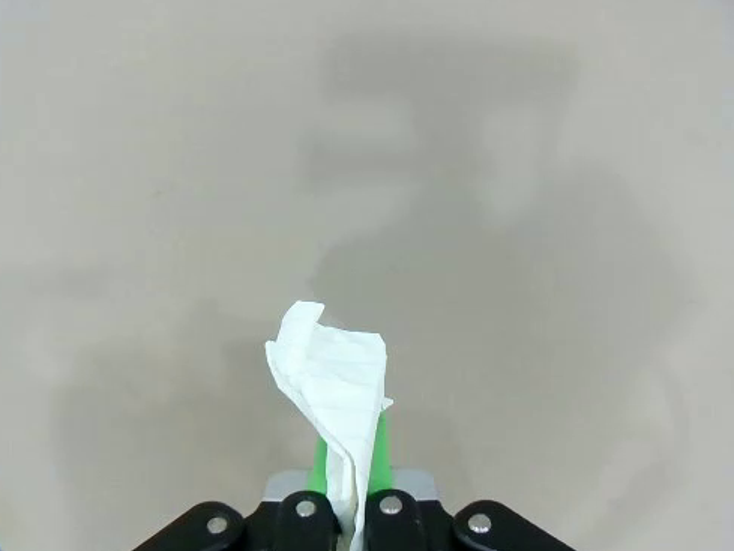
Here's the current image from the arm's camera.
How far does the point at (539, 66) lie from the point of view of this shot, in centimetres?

16.0 centimetres

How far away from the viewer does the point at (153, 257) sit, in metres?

0.188 metres

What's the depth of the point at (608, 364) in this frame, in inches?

7.0 inches

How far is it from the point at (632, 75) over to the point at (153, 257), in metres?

0.177 metres

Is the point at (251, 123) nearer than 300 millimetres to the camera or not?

yes

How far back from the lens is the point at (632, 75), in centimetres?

15.6 centimetres

